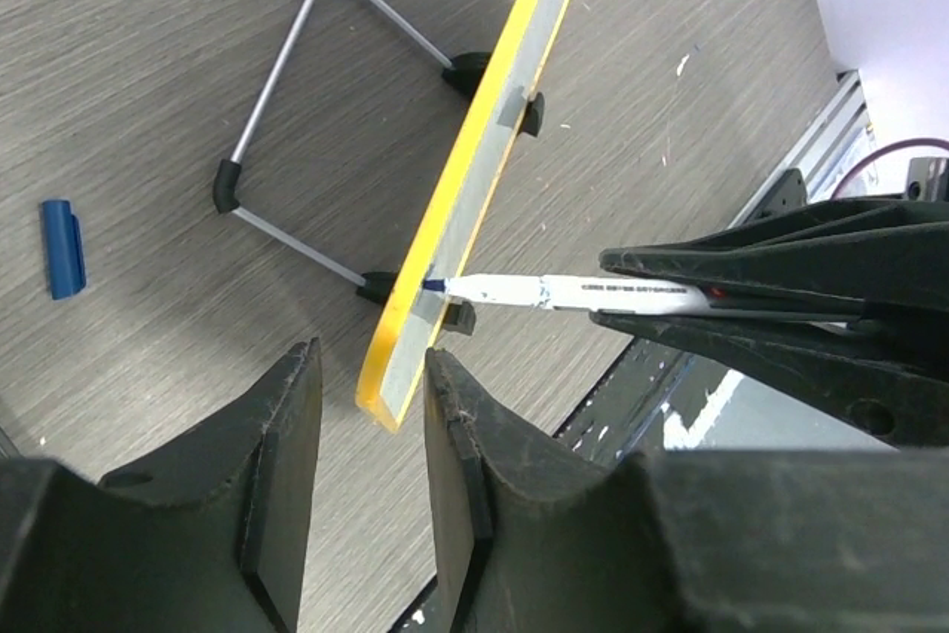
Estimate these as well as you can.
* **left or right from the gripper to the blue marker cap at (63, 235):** Left.
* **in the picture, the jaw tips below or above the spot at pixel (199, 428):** Above.
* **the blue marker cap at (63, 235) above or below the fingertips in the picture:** Above.
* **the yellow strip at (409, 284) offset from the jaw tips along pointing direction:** 2 centimetres.
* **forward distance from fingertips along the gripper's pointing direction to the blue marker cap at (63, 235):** 11 centimetres.
